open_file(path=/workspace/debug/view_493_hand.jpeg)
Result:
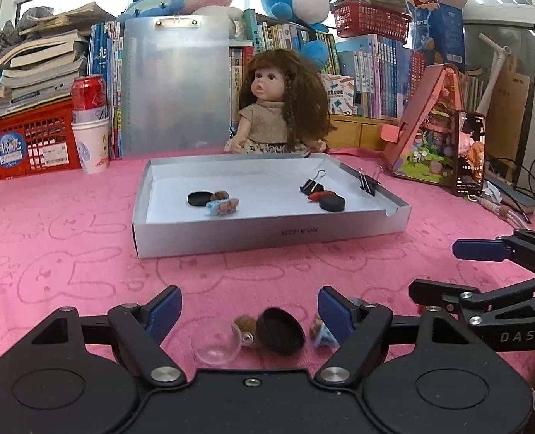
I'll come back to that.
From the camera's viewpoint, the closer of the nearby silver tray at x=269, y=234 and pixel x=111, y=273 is pixel x=111, y=273.
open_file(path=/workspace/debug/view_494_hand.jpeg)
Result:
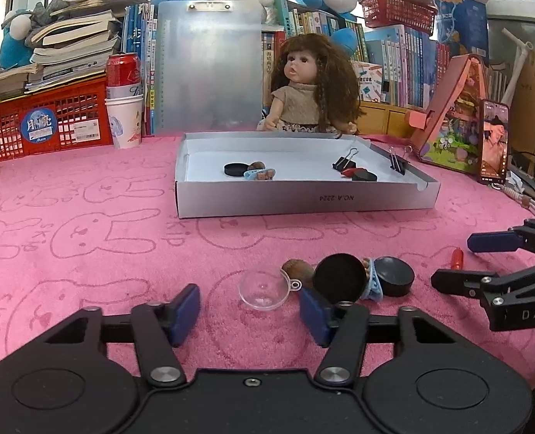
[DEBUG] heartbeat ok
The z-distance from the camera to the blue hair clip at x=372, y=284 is 0.175 m.
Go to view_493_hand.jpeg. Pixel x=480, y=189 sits 0.470 m from the camera.
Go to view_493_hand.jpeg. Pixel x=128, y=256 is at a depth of 0.246 m.
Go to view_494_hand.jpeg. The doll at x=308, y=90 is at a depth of 0.511 m.
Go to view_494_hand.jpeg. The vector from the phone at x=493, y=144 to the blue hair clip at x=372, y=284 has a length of 0.493 m.
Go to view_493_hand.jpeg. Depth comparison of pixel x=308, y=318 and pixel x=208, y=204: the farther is pixel x=208, y=204.
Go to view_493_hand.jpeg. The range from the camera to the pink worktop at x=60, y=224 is 0.285 m.
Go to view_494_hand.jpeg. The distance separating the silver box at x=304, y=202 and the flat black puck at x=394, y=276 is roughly 0.118 m.
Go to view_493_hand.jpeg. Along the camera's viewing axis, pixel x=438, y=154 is 0.505 m out.
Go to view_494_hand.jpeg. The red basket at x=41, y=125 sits 0.468 m from the camera.
